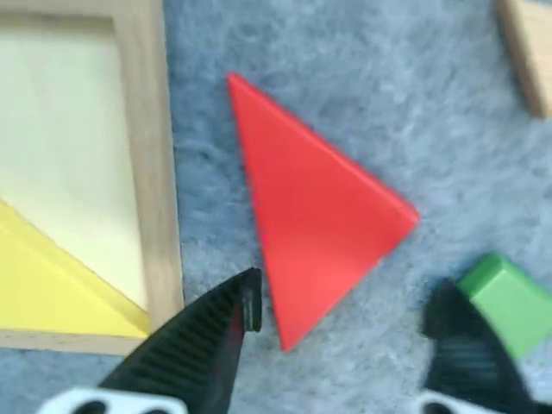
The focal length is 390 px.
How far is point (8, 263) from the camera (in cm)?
12.4
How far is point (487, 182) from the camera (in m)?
0.118
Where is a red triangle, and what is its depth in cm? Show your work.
Pixel: (315, 228)
Edges: (254, 213), (385, 185)
Size in the image = √((385 − 254)² + (213 − 185)²) = 134 px
True size ≈ 3.9 cm
Distance from the camera = focal length × true size / size in the image = 390 × 3.9 / 134 = 11.4 cm
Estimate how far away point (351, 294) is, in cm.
13.6
